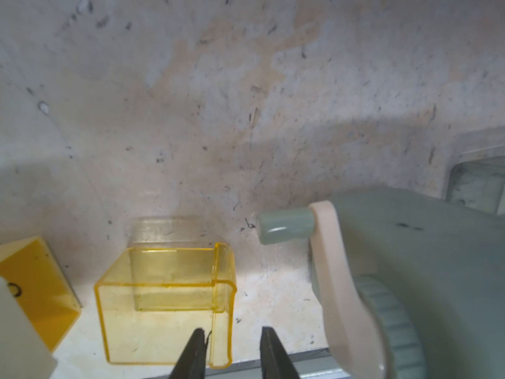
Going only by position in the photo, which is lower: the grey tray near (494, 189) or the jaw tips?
the jaw tips
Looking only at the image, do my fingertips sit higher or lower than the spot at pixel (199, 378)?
higher
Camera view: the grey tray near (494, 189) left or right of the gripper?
right
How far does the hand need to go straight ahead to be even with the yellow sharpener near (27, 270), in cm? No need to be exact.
1 cm
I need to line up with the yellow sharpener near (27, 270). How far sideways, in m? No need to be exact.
left by 0.09 m
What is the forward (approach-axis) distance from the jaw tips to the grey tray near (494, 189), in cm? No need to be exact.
5 cm
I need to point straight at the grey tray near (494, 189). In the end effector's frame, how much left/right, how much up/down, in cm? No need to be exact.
right by 14 cm; up by 4 cm
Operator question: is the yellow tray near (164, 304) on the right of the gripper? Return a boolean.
false
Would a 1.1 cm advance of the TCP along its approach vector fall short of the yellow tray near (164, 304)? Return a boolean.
true
